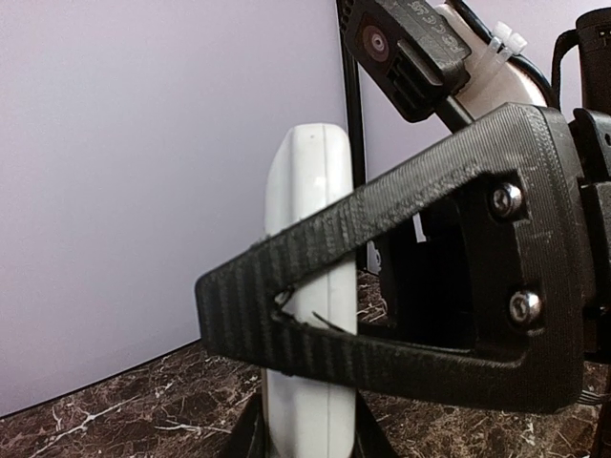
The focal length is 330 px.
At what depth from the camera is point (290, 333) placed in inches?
2.51

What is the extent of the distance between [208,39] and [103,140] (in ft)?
0.953

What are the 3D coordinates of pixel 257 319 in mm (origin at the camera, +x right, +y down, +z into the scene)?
(-8, 18, 66)

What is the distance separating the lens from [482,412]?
0.388 m

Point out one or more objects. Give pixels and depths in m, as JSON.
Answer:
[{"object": "remote", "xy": [310, 191], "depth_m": 0.070}]

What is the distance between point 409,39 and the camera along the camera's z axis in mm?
100

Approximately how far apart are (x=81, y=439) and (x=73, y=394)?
0.125 meters

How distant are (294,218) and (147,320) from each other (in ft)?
2.067

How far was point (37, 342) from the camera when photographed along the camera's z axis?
44.9cm

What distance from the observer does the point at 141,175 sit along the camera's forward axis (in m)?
0.548

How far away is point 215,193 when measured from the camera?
653 millimetres

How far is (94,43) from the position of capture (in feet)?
1.420

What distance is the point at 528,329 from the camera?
52 millimetres

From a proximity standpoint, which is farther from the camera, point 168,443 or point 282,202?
point 168,443

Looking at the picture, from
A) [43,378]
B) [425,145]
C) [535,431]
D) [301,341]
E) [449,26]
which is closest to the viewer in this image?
[301,341]

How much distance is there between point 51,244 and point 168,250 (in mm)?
231

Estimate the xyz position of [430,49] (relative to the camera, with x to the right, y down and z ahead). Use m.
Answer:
(0.047, -0.065, 0.098)

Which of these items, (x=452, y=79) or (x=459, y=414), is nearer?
(x=452, y=79)
